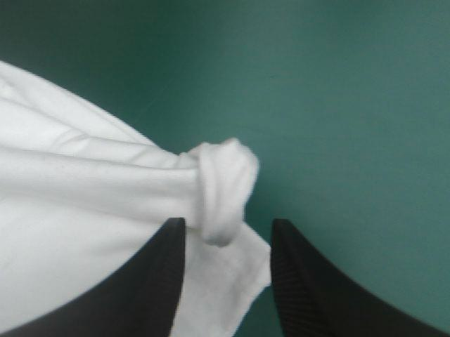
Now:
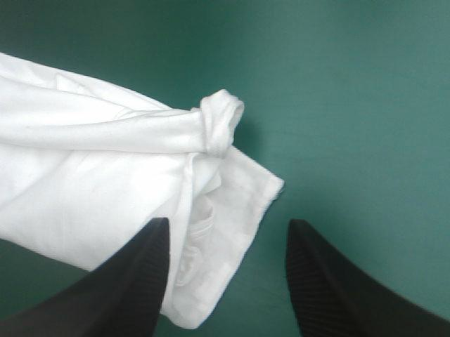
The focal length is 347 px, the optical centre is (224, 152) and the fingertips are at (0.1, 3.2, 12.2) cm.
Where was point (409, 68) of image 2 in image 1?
out of view
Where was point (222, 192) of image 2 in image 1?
[198, 265]
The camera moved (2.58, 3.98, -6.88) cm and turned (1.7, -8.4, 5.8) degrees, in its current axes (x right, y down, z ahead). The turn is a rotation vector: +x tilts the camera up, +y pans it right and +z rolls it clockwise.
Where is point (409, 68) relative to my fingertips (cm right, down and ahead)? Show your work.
Match in image 1: out of view, so can't triangulate
Depth ≈ 23.9 cm
Right of the camera ≈ 12.6 cm
Down from the camera ≈ -5.7 cm
From the fingertips = (right, down, depth) − fingertips = (12.6, -5.7, 23.9) − (0.1, 3.2, 12.2) = (12.5, -8.9, 11.7) cm
Between the fingers? no
